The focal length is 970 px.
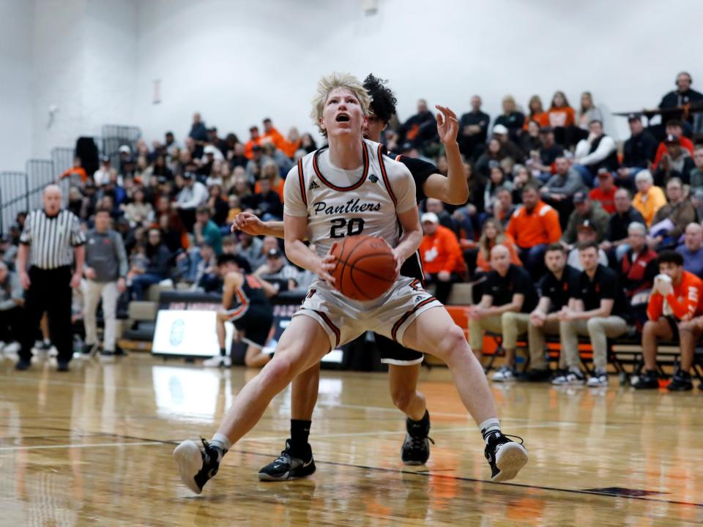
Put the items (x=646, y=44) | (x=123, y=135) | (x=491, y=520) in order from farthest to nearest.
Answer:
(x=123, y=135), (x=646, y=44), (x=491, y=520)

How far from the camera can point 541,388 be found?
983 cm

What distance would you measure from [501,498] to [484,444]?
156 centimetres

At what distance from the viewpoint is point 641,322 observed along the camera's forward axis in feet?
34.9

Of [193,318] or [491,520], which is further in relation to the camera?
[193,318]

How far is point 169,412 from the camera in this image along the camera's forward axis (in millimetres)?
6504

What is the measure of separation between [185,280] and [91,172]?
867 cm

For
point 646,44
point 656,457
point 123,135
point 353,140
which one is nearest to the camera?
point 353,140

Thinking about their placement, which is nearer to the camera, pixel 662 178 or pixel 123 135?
pixel 662 178

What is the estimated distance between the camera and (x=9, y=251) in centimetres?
1914

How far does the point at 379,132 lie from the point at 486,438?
5.65 ft

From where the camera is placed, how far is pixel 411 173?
13.7ft

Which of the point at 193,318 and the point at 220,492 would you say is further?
the point at 193,318

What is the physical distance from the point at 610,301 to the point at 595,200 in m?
3.17

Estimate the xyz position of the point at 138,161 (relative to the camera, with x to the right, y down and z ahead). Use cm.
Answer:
(-514, -246, 2327)

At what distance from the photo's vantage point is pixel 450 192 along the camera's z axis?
392 centimetres

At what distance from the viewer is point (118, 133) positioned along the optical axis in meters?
25.5

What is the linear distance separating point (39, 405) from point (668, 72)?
1308cm

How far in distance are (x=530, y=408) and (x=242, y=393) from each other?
4.29 metres

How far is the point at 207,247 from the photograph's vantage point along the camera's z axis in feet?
52.5

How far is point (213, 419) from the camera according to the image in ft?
20.1

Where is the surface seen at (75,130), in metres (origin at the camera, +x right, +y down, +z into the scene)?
(-7.27, -3.49, 25.39)

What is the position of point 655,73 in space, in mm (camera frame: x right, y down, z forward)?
(5268, -3290, 16719)
